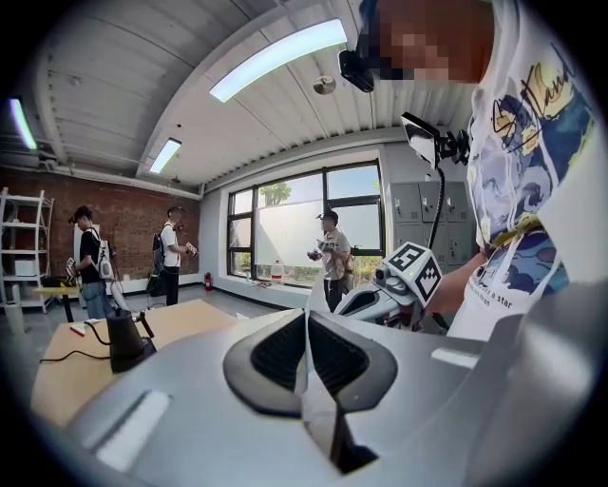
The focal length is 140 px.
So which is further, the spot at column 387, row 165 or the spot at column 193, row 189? The spot at column 193, row 189
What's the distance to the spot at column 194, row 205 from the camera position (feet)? Roughly 11.6 ft
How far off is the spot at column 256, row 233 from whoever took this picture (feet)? Roughly 10.3 ft
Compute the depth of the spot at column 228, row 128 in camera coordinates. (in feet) Roughly 5.4 ft
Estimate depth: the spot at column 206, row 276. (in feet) Roughly 10.5 ft
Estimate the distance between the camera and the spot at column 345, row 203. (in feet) Roughly 7.5 ft
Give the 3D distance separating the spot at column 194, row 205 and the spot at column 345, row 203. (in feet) Roughly 13.4 ft
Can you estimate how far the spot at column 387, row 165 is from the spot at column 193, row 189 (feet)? Roughly 15.5 ft
